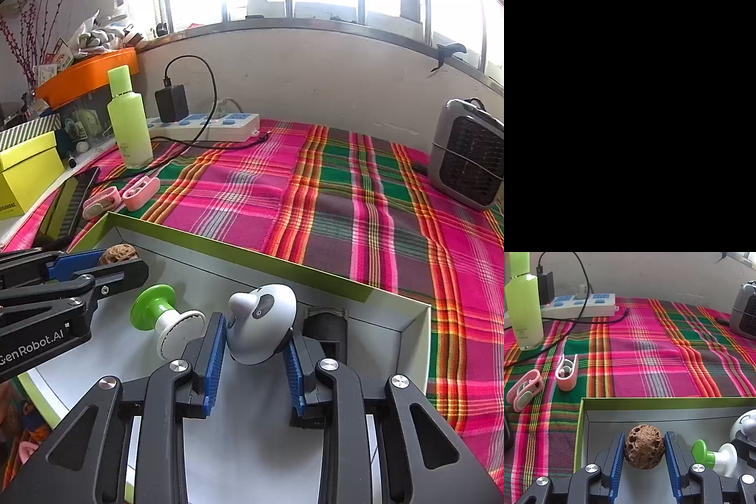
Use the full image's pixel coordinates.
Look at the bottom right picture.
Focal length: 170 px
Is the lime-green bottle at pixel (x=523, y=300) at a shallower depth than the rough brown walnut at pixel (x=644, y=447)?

No

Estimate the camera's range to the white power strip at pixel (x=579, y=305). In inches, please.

10.9 in

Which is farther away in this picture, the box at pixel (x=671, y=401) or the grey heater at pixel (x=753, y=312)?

The grey heater

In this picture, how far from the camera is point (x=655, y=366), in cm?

20.7 cm

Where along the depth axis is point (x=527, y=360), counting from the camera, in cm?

20.0 cm

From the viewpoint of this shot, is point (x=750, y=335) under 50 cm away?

Yes

